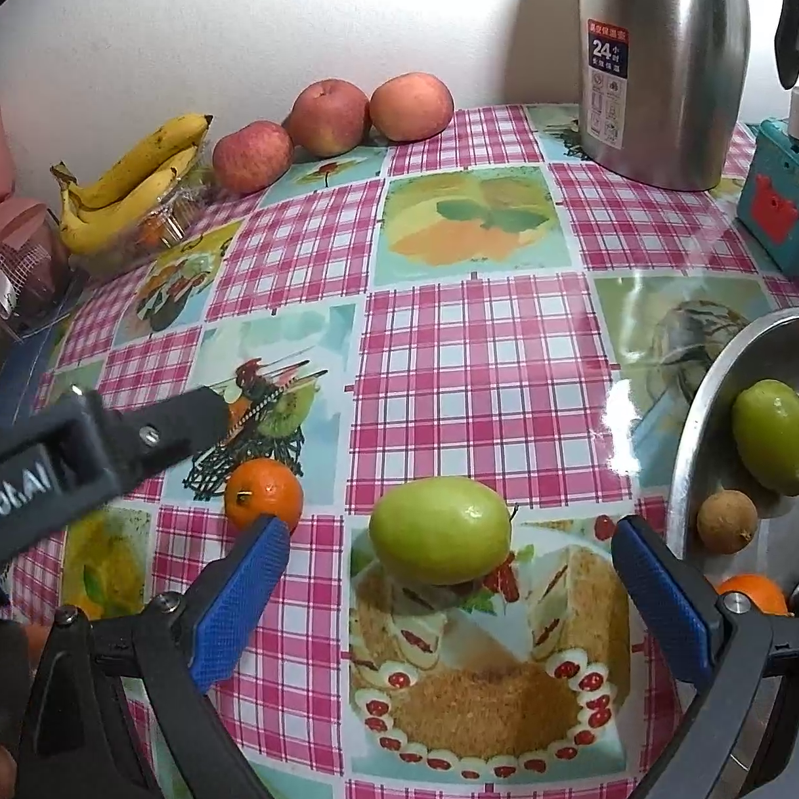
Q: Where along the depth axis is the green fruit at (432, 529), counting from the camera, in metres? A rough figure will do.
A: 0.13
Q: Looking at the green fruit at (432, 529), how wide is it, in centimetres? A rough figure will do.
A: 5
